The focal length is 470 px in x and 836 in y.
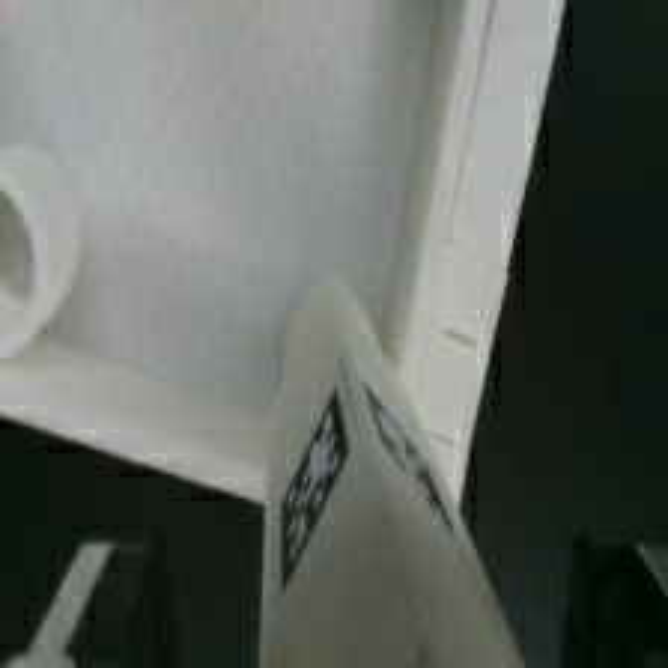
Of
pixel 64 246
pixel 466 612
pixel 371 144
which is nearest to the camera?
pixel 466 612

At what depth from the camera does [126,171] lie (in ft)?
0.509

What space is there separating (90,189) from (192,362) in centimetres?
4.5

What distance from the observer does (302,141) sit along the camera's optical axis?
160 millimetres

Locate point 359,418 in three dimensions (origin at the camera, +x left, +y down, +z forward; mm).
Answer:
(-4, 10, 90)

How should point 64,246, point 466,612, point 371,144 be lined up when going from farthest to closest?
point 371,144
point 64,246
point 466,612

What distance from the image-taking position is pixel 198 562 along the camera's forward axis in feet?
0.600

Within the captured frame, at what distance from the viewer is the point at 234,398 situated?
171 mm

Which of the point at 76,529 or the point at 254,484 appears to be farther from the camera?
the point at 76,529

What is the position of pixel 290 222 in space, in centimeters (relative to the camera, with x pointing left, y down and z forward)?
(1.7, -2.1, 16.4)

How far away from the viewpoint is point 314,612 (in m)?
0.074

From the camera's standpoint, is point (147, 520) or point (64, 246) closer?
point (64, 246)

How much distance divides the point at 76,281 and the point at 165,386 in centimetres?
3.4

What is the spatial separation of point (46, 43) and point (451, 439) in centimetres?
14.6

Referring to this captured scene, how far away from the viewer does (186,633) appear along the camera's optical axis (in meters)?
0.187

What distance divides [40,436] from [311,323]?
0.102 m

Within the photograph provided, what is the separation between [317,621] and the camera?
0.237 feet

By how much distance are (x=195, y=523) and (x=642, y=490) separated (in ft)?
0.611

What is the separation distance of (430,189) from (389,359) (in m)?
0.036

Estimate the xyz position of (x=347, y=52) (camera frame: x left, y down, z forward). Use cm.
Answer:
(-0.3, -5.2, 15.7)

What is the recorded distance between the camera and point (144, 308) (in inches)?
6.40

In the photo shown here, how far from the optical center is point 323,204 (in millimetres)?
164
